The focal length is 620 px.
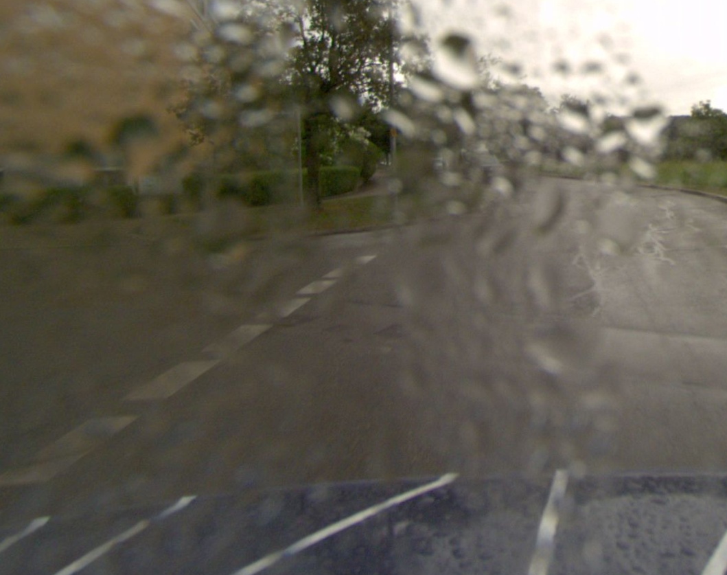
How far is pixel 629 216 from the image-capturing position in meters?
12.9

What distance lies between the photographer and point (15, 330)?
7.88 m

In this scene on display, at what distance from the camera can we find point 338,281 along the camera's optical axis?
9.13 meters

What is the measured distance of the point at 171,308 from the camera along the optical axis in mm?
8319

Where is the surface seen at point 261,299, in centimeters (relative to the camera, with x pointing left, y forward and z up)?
(105, 842, -9)

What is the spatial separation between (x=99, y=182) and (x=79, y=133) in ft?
5.44

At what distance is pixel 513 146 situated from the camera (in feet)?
189

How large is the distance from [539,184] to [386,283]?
24.6 m

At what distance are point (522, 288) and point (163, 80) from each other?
19066mm

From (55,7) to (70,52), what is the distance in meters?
1.51

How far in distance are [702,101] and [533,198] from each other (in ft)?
145

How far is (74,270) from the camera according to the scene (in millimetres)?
11819

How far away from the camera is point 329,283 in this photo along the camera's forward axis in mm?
8912

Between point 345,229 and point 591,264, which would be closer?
point 591,264

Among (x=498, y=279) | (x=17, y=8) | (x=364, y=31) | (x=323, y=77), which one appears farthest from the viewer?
(x=17, y=8)

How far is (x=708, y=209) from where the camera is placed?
13294 millimetres

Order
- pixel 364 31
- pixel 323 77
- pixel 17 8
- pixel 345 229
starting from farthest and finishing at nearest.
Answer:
1. pixel 17 8
2. pixel 323 77
3. pixel 345 229
4. pixel 364 31

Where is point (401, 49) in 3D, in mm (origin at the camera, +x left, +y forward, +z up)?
(-892, 14592, 5572)

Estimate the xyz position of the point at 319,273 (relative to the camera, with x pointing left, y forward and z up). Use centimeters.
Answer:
(50, 988, 24)

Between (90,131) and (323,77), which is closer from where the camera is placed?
(323,77)

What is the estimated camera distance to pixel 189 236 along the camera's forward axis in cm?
1514

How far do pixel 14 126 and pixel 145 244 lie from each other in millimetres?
11518

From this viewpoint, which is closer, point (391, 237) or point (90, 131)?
point (391, 237)
